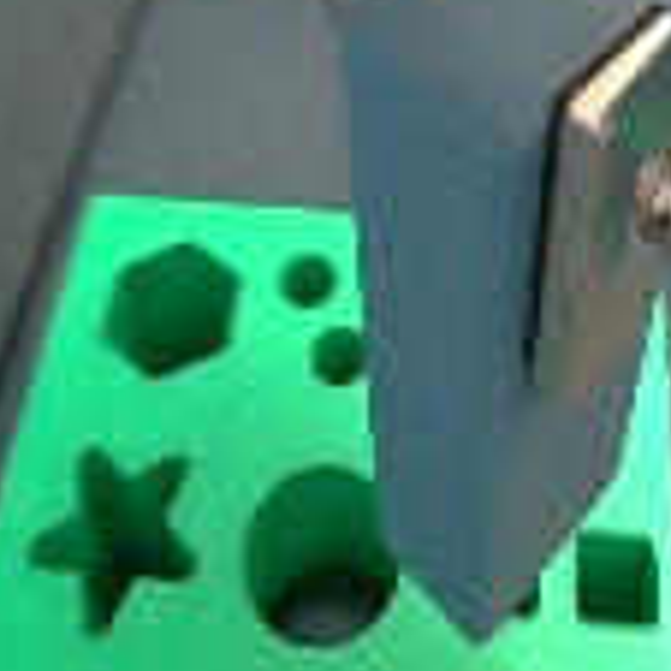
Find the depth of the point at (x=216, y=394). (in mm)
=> ~342 mm.
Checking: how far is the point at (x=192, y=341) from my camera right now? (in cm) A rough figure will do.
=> ~41 cm.
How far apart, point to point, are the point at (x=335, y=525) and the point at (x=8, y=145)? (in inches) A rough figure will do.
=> ~9 in.
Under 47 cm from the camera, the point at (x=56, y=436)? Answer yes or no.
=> Yes.
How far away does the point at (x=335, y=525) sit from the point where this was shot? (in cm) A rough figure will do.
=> ~34 cm.
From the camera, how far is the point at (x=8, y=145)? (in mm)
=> ~460 mm.
